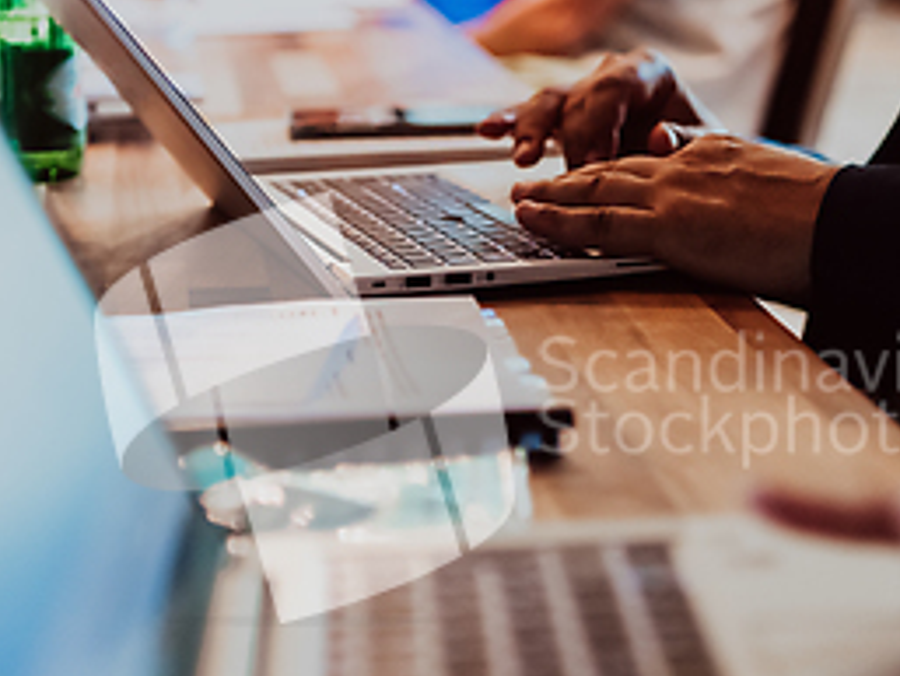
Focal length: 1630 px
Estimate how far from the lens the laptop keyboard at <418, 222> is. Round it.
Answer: 102 cm
